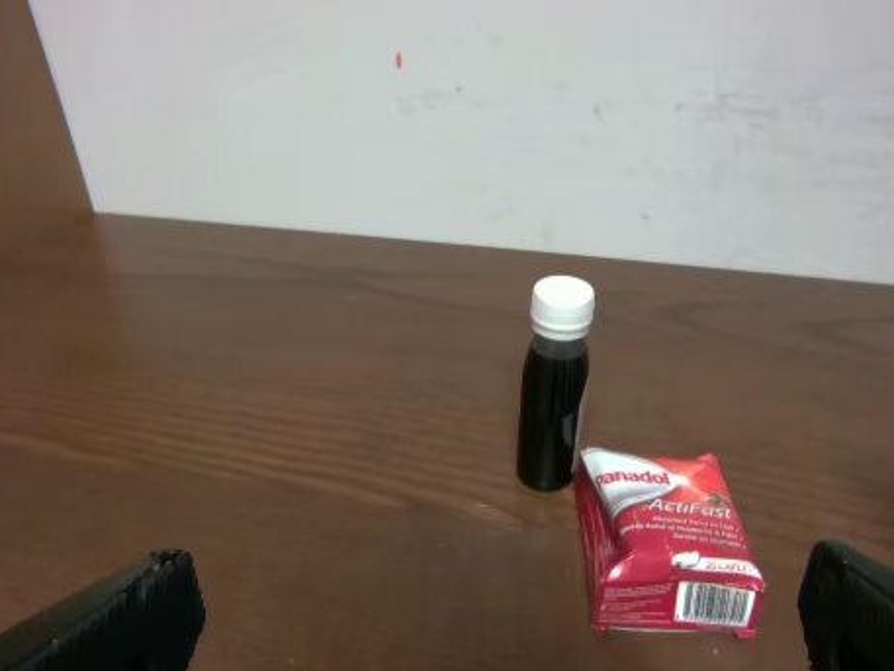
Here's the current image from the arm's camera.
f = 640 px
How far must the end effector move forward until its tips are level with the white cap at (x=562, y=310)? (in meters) Along where the gripper points, the separation between its tips and the white cap at (x=562, y=310) is 0.205 meters.
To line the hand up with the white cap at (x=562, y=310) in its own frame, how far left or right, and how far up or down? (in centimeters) The in-plane displacement from the gripper axis to the white cap at (x=562, y=310) amounts to 3.6 centimeters right and 4.0 centimeters down.
